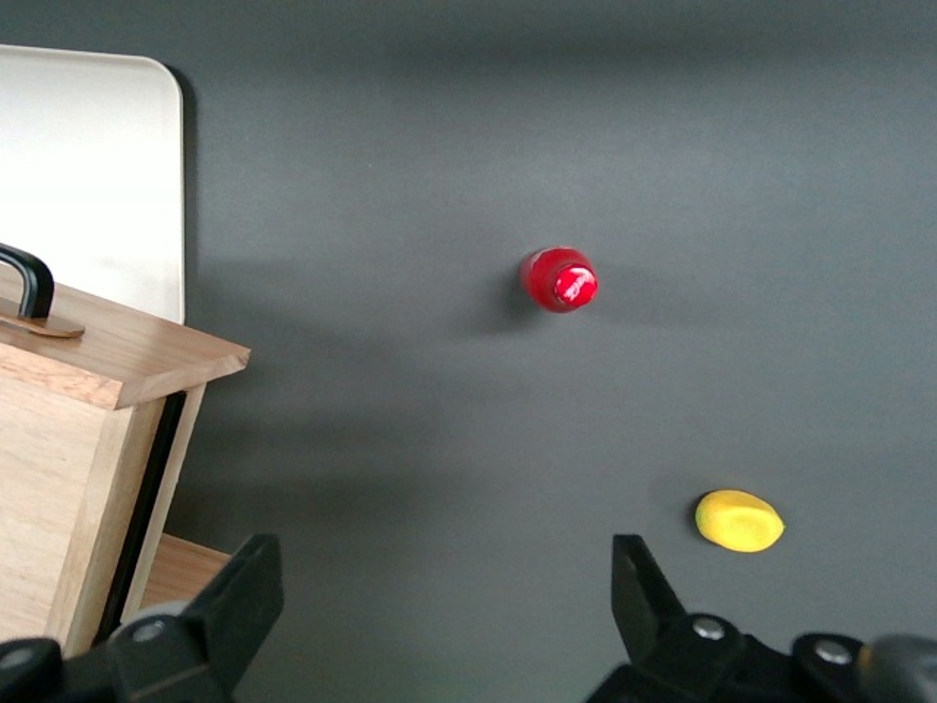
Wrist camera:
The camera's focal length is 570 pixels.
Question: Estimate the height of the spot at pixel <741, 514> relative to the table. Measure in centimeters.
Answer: 3.3 centimeters

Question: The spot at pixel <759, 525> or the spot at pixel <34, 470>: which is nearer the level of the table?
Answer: the spot at pixel <759, 525>

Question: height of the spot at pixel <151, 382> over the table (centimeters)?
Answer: 27.7 centimeters

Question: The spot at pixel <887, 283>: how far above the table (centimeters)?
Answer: 0.0 centimeters

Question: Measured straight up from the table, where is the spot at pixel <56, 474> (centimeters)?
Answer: 25.0 centimeters

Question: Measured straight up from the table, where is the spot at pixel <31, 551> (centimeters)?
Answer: 24.5 centimeters

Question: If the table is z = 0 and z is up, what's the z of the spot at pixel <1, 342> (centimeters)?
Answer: 30.1 centimeters

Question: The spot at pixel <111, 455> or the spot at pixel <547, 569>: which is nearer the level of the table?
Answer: the spot at pixel <547, 569>

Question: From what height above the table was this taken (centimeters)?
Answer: 55.6 centimeters

